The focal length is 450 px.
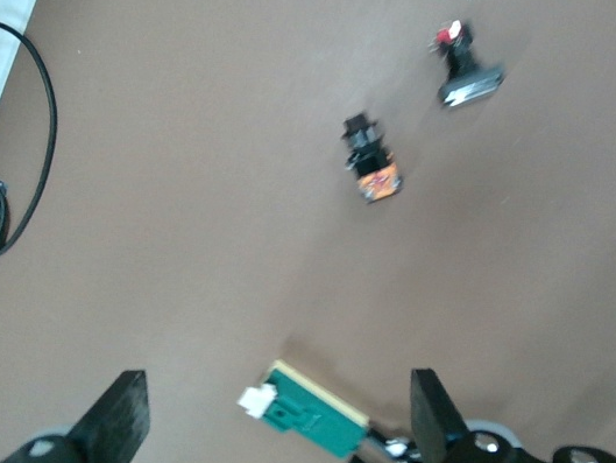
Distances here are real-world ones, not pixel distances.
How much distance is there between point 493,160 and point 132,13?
37.1 centimetres

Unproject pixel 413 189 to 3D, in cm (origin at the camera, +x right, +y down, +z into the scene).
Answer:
(10.0, -4.0, 42.6)

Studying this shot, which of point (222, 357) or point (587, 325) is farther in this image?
point (222, 357)

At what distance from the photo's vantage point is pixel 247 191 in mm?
457

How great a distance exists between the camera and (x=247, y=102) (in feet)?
1.419

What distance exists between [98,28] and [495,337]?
19.74 inches

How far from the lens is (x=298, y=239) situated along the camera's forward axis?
1.509 feet

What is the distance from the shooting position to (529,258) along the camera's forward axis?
424 mm

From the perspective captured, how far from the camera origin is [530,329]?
1.451ft

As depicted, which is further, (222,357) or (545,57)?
(222,357)

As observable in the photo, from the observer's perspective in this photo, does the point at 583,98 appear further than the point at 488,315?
No

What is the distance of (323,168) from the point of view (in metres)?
0.437

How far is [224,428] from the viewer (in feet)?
1.765

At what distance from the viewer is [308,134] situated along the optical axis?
430 mm

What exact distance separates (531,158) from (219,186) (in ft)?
0.977

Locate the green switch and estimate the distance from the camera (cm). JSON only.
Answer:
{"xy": [312, 419], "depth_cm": 47.5}

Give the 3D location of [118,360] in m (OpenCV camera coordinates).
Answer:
(-0.227, 0.154, 0.540)

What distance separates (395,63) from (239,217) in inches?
8.37
